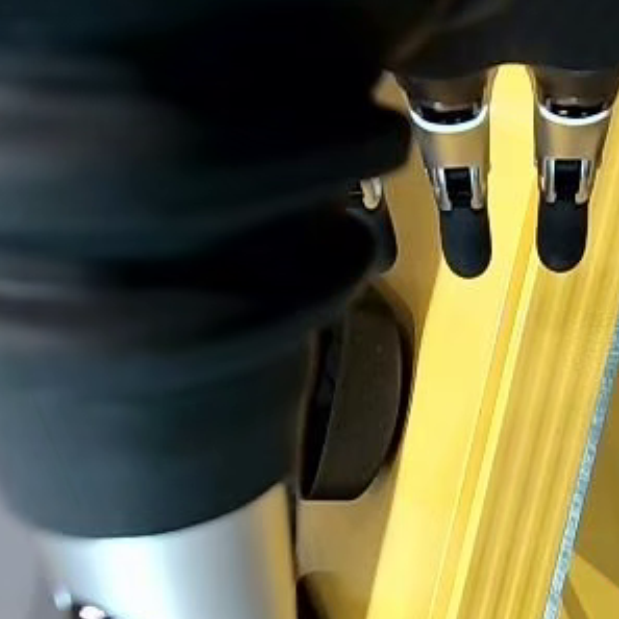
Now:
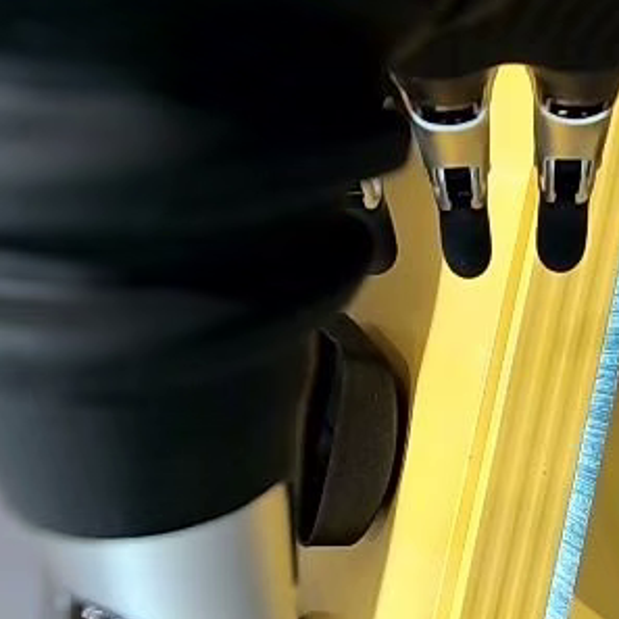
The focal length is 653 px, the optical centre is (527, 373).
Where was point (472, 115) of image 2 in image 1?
on the gripper
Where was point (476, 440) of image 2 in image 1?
[485, 399]
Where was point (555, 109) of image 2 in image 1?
on the gripper
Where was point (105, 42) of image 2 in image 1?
on the gripper
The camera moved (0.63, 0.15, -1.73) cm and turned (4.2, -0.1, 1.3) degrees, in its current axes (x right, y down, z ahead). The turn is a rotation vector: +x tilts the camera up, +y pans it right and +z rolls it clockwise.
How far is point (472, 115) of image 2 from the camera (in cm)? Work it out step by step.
In image 1: it moves with the camera, so can't triangulate
Depth: about 13.4 cm
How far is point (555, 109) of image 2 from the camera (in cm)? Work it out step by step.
In image 1: it moves with the camera, so can't triangulate
Depth: about 13.2 cm
